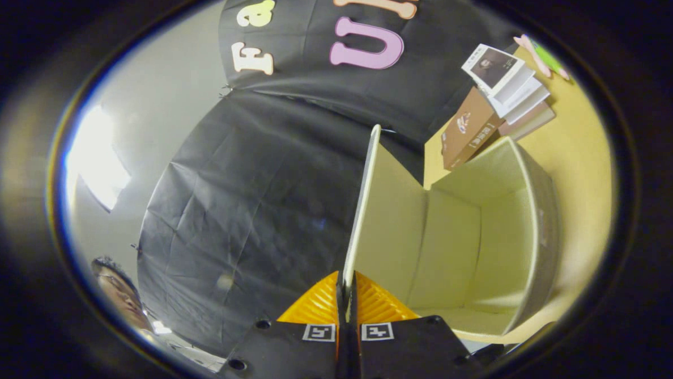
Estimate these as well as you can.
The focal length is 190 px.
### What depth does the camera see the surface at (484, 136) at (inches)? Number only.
13.1

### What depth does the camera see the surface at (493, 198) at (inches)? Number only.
11.2

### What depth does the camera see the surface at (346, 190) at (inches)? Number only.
32.4

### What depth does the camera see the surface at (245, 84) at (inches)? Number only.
39.4

